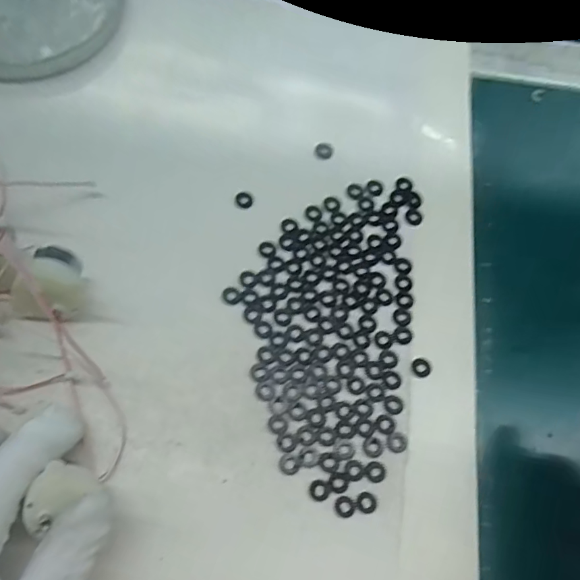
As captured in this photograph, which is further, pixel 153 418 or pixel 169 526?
pixel 153 418

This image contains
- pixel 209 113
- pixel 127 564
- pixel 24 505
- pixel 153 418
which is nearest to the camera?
pixel 24 505

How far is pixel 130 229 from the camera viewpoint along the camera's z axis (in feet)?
0.879

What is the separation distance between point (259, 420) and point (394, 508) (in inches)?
3.14

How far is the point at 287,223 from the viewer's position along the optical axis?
0.926ft

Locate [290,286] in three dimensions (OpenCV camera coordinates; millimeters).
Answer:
(-1, 1, 264)

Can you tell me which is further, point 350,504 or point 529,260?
point 529,260

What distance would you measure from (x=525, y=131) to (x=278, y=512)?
0.282 m

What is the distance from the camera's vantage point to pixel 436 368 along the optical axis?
25.2cm

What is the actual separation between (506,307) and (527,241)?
4.8 centimetres

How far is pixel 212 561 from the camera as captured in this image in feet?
0.640

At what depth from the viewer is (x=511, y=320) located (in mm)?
273

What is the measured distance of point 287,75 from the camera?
32.9 cm

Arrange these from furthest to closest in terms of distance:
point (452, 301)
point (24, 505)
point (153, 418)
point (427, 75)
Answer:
point (427, 75)
point (452, 301)
point (153, 418)
point (24, 505)

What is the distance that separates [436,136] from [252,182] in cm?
12.1

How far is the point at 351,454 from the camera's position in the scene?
0.731ft

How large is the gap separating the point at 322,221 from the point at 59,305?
15.3 cm

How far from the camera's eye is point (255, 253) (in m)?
0.270

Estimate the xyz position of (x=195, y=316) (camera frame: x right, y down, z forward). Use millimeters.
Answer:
(-52, 16, 250)

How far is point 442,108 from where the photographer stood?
0.334 meters

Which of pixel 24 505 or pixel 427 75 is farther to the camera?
pixel 427 75

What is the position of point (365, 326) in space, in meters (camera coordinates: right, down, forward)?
(0.040, 0.023, 0.258)

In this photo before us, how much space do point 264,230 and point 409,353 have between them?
0.350ft
